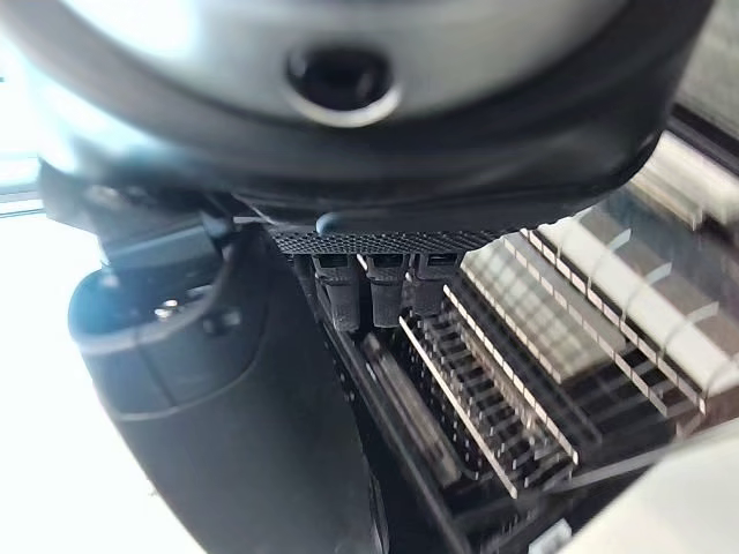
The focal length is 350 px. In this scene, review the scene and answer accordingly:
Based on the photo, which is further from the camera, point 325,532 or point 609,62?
point 325,532

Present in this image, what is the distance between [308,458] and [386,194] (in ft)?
0.16

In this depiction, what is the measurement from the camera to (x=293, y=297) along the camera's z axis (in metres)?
0.06

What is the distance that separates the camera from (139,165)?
48mm

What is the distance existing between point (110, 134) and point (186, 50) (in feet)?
0.05

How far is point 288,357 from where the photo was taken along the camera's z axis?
61mm

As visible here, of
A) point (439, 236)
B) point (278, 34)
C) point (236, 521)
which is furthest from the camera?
point (439, 236)

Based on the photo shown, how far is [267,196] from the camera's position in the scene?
53 mm

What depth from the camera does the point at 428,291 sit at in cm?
15.9

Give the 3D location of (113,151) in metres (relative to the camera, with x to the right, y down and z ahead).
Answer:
(-0.034, -0.019, 0.047)

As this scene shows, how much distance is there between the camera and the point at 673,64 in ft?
0.14

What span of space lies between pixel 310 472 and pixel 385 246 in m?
0.05

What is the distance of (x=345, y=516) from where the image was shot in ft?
0.24

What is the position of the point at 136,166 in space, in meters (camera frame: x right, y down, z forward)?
(-0.032, -0.017, 0.048)

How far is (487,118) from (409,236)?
1.55 inches

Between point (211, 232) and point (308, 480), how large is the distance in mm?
47

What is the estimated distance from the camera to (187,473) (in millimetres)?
54

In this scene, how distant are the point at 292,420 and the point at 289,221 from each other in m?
0.04

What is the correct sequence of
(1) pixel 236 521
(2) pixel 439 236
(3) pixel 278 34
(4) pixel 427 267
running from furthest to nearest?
1. (4) pixel 427 267
2. (2) pixel 439 236
3. (1) pixel 236 521
4. (3) pixel 278 34

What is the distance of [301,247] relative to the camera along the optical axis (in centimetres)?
9.2

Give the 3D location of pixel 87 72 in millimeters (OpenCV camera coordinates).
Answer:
(-33, -25, 40)

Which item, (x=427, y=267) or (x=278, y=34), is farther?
(x=427, y=267)
